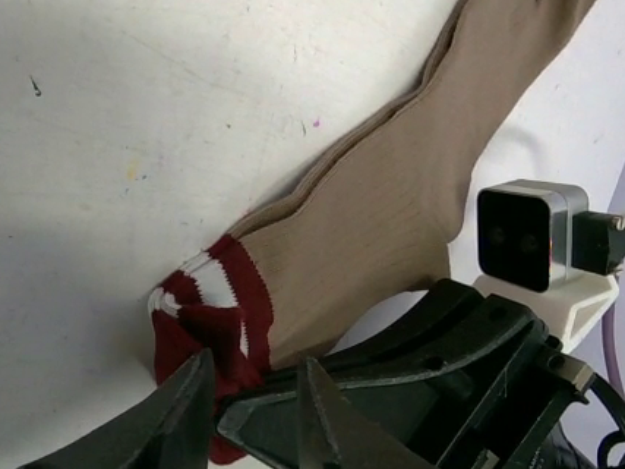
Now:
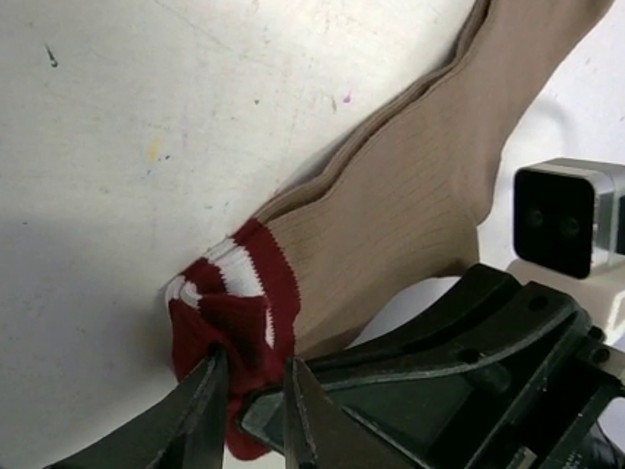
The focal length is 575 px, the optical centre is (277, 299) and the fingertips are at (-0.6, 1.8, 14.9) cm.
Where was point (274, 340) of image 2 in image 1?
[248, 349]
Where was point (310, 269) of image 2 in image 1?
[282, 283]
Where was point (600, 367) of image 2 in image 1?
[557, 373]
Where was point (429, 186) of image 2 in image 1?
[398, 205]
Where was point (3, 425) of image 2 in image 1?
out of view
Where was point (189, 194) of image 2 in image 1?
[165, 211]
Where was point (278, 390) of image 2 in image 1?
[256, 395]
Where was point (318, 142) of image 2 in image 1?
[289, 164]
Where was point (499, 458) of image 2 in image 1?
[464, 460]
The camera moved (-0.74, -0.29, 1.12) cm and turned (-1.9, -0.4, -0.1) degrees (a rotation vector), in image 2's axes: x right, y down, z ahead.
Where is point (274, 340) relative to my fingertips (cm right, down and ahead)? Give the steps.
Same point in image 1: (248, 349)
Lens distortion: small
Without the rotation = (248, 349) rotated by (1.9, 0.4, 0.1) degrees = (252, 330)
Shift in x = 252 − 274 = -22 px
Pixels from centre = 252 − 277 = -25 px
Depth = (focal length × move right − pixels from centre × move ahead) ÷ shift = (575 × (-0.74) − (-25) × 1.12) ÷ (-22) = (-425.5 − (-28)) ÷ (-22) = -397.5 ÷ (-22) = 18.1 cm
Right of the camera = (x − centre x) × depth ÷ focal length = (274 − 277) × 18.1 ÷ 575 = -0.1 cm
Down from the camera = (y − centre y) × depth ÷ focal length = (340 − 299) × 18.1 ÷ 575 = 1.3 cm
From the fingertips = (right, down, depth) − fingertips = (-0.1, 1.3, 18.1) − (-0.6, 1.8, 14.9) = (0.5, -0.5, 3.2) cm
Between the fingers? no
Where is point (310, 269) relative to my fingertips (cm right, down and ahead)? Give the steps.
Same point in image 1: (282, 283)
Lens distortion: small
Without the rotation = (282, 283) rotated by (1.9, 0.4, 0.1) degrees = (286, 264)
Shift in x = 286 − 310 = -24 px
Pixels from centre = 286 − 277 = 9 px
Depth = (focal length × move right − pixels from centre × move ahead) ÷ shift = (575 × (-0.74) − 9 × 1.12) ÷ (-24) = (-425.5 − 10.08) ÷ (-24) = -435.58 ÷ (-24) = 18.1 cm
Right of the camera = (x − centre x) × depth ÷ focal length = (310 − 277) × 18.1 ÷ 575 = 1.0 cm
Down from the camera = (y − centre y) × depth ÷ focal length = (269 − 299) × 18.1 ÷ 575 = -0.9 cm
From the fingertips = (right, down, depth) − fingertips = (1.0, -0.9, 18.1) − (-0.6, 1.8, 14.9) = (1.6, -2.7, 3.2) cm
Between the fingers? no
